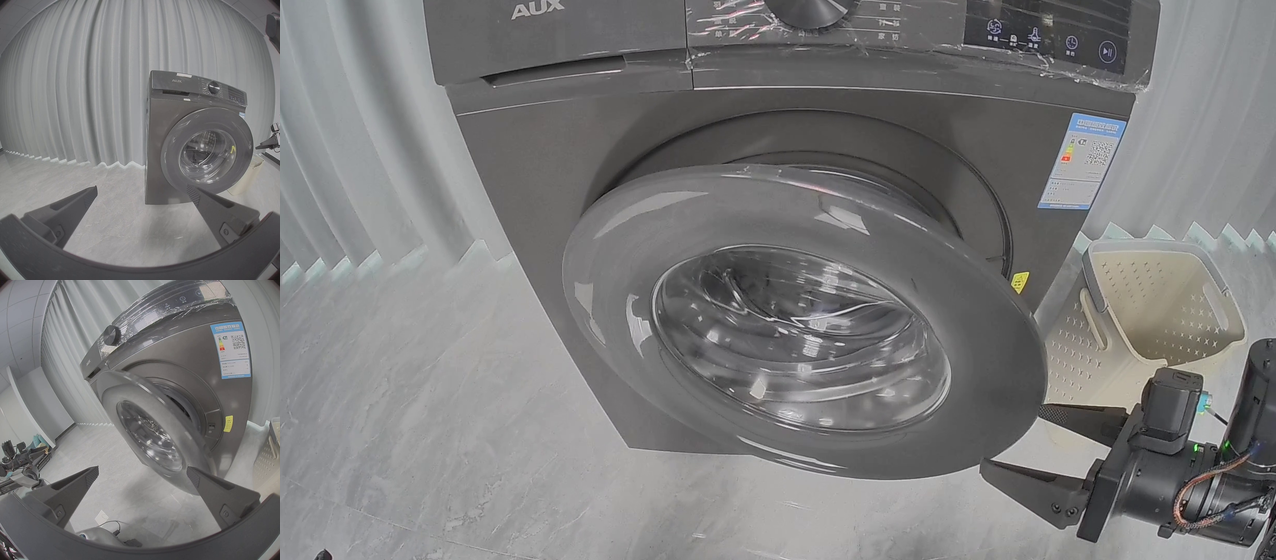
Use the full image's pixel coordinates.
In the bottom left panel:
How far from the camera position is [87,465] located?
3.415 ft

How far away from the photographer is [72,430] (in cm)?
288.0

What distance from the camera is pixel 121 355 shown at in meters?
0.24

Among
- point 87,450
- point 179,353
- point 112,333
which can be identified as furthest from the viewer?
point 87,450

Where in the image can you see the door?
(148, 433)

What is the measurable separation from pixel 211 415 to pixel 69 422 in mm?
4186

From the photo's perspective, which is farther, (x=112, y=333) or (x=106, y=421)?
(x=106, y=421)

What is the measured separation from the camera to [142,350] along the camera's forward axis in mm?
201

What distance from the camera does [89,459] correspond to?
1158mm

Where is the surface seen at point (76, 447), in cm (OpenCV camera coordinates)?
(-129.1, 55.6, 166.1)

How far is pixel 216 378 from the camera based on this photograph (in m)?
0.16

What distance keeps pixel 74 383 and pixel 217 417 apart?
2.09m

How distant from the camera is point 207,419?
0.23 m

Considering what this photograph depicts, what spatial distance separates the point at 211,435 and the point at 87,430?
2.44m

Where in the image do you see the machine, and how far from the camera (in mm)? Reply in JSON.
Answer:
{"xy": [187, 356], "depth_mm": 162}

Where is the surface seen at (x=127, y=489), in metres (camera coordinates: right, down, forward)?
(-0.101, 0.535, 0.625)

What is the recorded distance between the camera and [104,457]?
3.506 feet

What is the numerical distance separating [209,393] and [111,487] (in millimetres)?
908

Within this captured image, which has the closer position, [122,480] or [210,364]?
[210,364]
